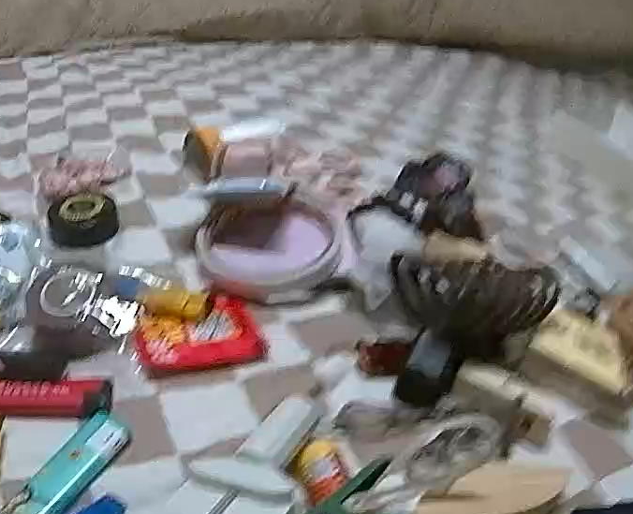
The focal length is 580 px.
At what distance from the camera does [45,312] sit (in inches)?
10.52

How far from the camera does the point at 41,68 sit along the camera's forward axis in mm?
659

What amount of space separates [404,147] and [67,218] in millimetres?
335

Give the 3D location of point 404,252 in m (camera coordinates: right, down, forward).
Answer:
(0.046, -0.003, 0.300)

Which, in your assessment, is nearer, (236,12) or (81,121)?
(81,121)

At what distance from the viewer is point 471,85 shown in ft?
2.665

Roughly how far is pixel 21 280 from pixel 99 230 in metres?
0.079

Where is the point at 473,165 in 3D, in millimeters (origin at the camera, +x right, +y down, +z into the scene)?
(160, -96, 564)

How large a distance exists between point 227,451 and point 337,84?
552mm

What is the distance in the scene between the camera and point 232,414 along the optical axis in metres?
0.256

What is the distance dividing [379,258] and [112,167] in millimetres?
238

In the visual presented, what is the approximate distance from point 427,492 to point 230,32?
76.5 centimetres

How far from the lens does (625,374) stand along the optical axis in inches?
11.46

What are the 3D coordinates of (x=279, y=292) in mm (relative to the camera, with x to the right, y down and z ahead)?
(-21, 20, 329)

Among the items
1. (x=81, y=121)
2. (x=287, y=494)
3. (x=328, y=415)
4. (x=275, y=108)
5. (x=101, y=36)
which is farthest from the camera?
(x=101, y=36)

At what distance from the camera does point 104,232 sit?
1.192 ft

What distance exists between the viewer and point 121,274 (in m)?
0.315

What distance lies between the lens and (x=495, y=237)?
38.9 centimetres

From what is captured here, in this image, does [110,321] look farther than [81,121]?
No

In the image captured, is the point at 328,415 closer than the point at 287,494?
No

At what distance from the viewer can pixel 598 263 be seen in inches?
16.62

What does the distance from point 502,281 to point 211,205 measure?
0.213 metres

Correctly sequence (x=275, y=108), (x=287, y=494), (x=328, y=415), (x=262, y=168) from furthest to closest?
(x=275, y=108) > (x=262, y=168) > (x=328, y=415) > (x=287, y=494)
